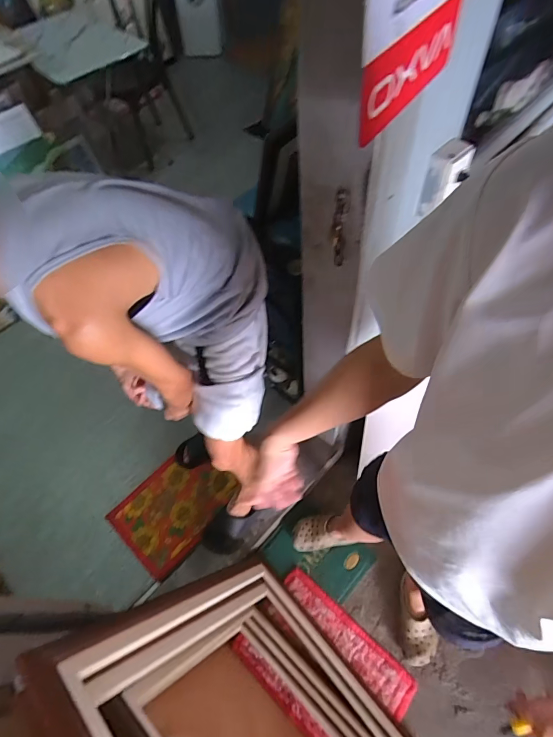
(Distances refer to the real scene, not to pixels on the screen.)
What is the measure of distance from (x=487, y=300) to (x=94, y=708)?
2.370ft

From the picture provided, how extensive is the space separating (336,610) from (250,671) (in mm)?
308

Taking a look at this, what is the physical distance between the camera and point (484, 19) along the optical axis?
2.261 ft

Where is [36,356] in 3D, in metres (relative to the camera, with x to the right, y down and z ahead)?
(-0.959, -0.034, 1.636)

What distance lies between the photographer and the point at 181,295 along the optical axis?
746 mm

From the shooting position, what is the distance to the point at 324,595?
1.246m

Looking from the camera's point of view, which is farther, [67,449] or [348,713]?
[67,449]

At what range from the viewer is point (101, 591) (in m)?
1.380

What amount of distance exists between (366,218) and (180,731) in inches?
40.31

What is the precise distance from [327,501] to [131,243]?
110.9 centimetres

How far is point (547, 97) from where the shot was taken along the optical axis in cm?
117.3

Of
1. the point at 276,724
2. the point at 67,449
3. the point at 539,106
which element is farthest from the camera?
the point at 67,449

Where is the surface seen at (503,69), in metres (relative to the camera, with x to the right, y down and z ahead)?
(0.758, -0.983, 1.386)

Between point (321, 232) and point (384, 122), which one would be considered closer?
point (384, 122)

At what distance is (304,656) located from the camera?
114.3cm

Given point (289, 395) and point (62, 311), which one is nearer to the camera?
point (62, 311)

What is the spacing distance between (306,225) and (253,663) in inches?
48.25

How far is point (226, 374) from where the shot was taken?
889mm

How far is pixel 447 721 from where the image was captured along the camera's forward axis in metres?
1.052

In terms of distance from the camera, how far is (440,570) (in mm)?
470

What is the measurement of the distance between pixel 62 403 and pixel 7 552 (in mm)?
562

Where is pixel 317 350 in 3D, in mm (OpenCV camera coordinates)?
(110, -39, 1057)

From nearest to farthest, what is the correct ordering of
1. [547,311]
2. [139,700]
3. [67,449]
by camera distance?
[547,311], [139,700], [67,449]
